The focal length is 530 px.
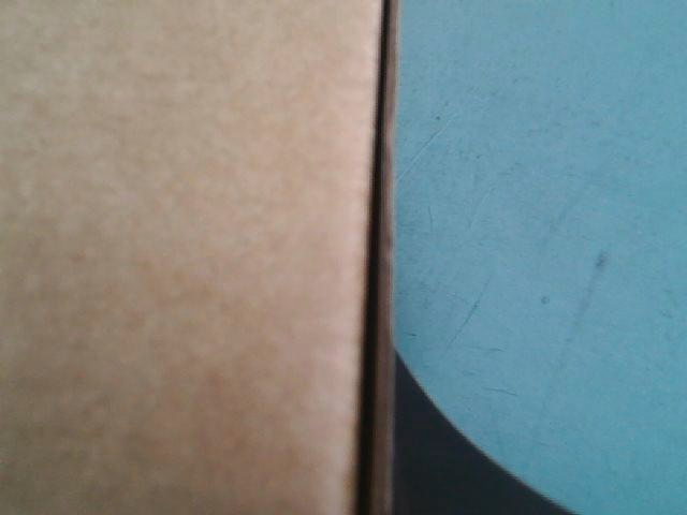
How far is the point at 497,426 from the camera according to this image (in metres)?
0.284

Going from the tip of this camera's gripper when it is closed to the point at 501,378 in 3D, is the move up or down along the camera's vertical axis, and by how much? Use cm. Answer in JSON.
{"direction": "down", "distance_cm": 4.6}

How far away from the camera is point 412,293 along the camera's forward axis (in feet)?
0.950

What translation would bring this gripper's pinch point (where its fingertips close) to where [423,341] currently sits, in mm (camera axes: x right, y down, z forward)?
(43, 27, 165)

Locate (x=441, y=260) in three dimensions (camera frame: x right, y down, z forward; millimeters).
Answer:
(55, 15, 291)

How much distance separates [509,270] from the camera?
0.953 ft

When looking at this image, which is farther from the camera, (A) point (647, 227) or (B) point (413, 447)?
(A) point (647, 227)

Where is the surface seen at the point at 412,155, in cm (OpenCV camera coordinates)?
(3.9, -4.3, 29.6)

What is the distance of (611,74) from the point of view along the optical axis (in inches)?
11.76

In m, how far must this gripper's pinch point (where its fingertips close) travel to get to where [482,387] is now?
0.186

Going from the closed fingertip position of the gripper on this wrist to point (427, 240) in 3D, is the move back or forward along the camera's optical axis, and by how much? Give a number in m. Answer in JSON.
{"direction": "forward", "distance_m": 0.170}

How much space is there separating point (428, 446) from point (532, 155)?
0.250 m

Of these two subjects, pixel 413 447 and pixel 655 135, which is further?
pixel 655 135

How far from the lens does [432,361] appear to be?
11.29 inches

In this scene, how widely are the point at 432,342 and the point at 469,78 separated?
0.149m

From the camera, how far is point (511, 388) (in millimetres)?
285

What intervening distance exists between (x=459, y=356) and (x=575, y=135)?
5.43 inches

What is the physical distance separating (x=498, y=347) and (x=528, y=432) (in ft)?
0.154

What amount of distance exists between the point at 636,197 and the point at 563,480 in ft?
0.513

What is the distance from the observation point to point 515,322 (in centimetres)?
28.8

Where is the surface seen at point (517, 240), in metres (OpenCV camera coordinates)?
(0.096, 0.005, 0.292)

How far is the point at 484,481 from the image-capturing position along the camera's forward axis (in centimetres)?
6.8

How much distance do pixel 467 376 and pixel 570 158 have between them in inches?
5.22

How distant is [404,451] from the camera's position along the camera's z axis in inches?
2.96
